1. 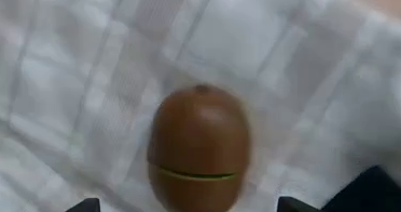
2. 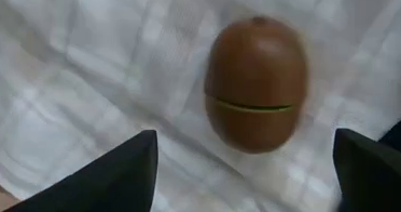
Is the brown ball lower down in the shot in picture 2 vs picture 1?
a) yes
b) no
b
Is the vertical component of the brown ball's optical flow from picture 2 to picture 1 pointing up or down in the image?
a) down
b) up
a
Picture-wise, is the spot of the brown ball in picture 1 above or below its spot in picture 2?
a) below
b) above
a
